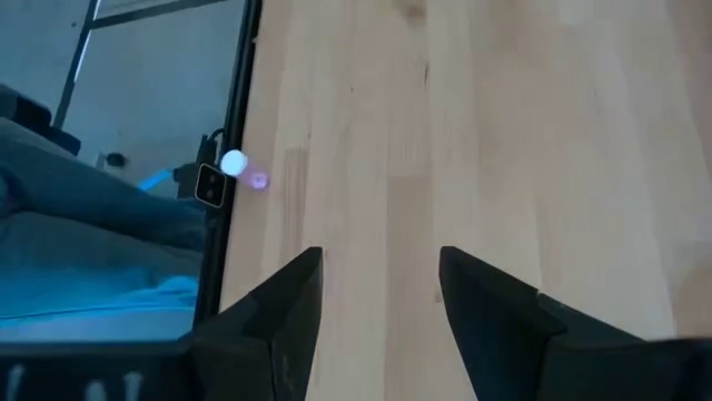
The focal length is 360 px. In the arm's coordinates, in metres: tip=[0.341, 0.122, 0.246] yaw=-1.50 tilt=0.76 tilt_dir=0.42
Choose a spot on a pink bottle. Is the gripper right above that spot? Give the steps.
Pink bottle: at (238, 167)
Spot straight below the gripper: (451, 305)
Error right in the image ~ -0.201 m
Error up in the image ~ 0.139 m
Image right, in the arm's axes = (cos(yaw), sin(yaw)) = (cos(-1.50), sin(-1.50)) = (0.071, -0.997)
Image up, in the arm's axes = (-sin(yaw), cos(yaw)) = (0.997, 0.071)
Move = error right * image right + error up * image up = -0.201 * (0.071, -0.997) + 0.139 * (0.997, 0.071) = (0.124, 0.210) m
Target = tip + move = (0.341, 0.122) + (0.124, 0.210) = (0.465, 0.332) m
Distance to move = sqrt(0.124**2 + 0.210**2) = 0.244 m
Lined up (within 0.02 m)? 0.244 >= 0.02, so no
